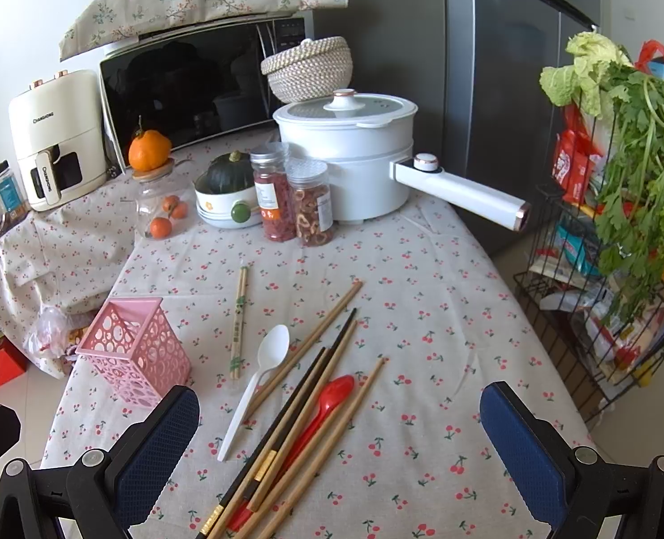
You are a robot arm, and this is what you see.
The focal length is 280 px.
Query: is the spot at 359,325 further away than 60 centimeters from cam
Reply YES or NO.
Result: NO
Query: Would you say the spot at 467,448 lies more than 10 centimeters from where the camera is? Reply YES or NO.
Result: YES
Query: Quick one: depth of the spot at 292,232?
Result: About 52.3 centimeters
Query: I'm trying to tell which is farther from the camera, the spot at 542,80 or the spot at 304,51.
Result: The spot at 304,51
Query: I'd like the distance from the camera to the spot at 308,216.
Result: About 47.7 centimeters
